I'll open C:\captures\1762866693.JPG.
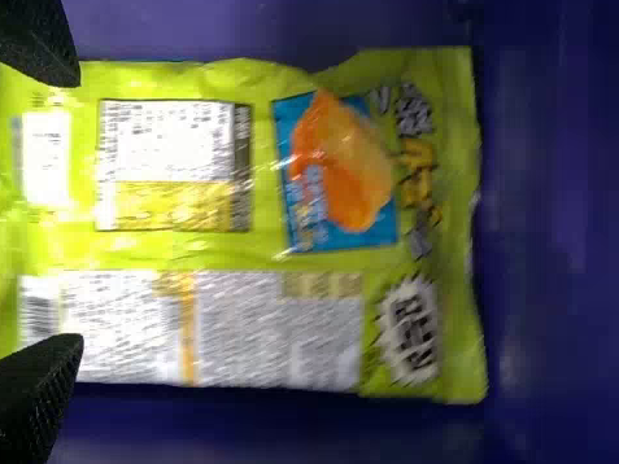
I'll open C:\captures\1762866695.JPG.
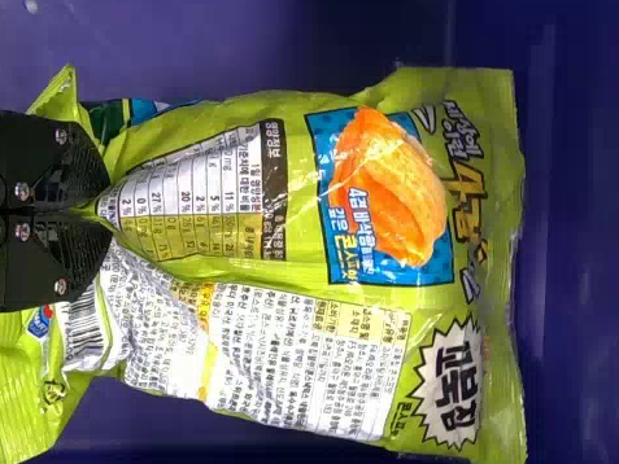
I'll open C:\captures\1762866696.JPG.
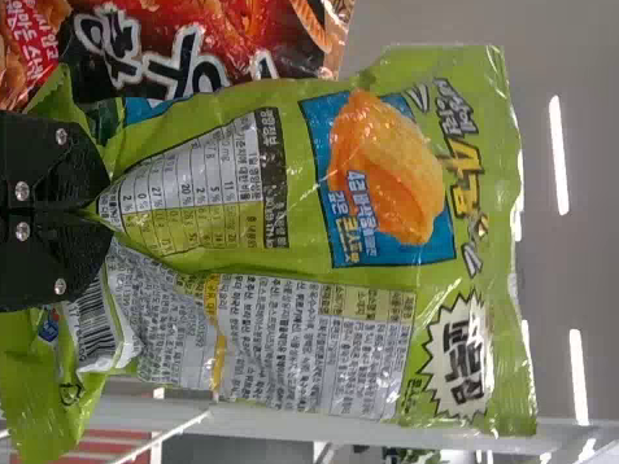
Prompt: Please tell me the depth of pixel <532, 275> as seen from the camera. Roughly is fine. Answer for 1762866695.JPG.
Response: 231 mm

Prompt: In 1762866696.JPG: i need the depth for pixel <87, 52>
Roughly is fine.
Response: 255 mm

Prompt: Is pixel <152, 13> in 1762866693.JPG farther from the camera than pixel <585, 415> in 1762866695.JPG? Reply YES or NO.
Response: YES

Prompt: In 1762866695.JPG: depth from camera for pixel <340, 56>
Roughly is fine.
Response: 250 mm

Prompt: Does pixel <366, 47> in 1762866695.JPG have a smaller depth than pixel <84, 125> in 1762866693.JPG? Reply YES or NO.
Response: NO

